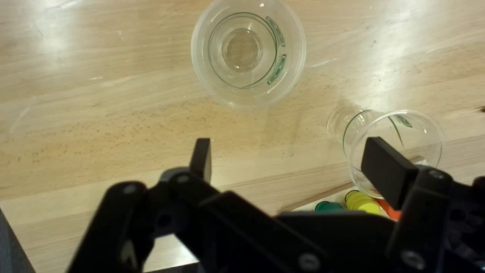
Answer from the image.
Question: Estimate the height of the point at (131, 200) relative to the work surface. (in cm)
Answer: 26.3 cm

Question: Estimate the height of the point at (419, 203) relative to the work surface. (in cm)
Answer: 27.7 cm

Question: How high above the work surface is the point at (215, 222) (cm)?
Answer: 27.7 cm

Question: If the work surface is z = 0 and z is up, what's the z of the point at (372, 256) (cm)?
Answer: 29.0 cm

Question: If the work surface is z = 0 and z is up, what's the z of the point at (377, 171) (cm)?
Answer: 21.9 cm

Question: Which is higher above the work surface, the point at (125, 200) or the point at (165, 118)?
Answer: the point at (125, 200)

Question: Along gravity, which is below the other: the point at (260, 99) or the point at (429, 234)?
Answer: the point at (260, 99)

